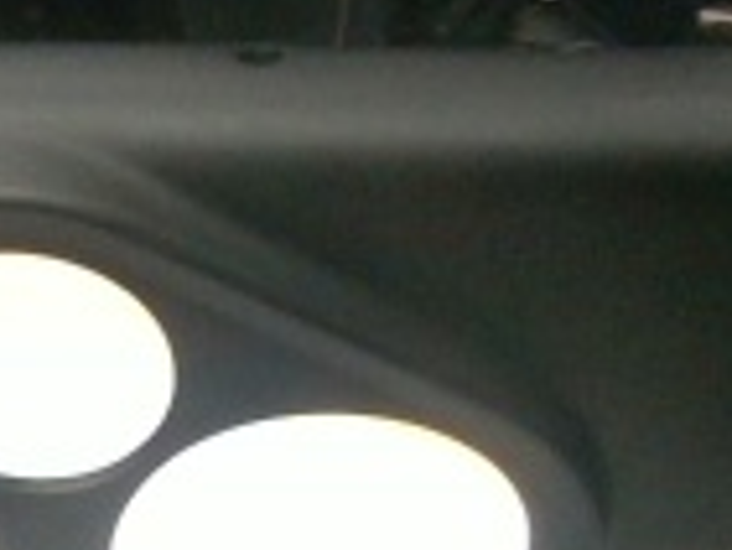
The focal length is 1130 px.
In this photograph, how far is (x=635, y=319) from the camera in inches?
2.77

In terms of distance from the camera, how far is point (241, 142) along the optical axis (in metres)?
0.064

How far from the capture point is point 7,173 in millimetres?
61

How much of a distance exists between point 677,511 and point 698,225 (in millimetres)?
21

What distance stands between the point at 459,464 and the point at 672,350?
15 mm

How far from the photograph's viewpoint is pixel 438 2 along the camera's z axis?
1807 mm

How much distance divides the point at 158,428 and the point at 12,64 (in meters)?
0.024

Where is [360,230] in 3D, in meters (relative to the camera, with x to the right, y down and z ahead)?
(-0.001, -0.002, 0.065)

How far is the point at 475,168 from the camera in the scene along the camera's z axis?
0.214ft

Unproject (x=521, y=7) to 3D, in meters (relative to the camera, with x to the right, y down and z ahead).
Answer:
(0.273, -0.482, 2.141)

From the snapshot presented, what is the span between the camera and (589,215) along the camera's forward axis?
67mm

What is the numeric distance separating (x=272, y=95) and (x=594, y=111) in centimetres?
1.8

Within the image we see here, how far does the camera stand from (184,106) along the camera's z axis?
6.4 centimetres

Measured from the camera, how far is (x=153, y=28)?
1.504 m

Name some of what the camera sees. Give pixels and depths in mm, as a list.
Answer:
- black phone case (371, 516): 74 mm
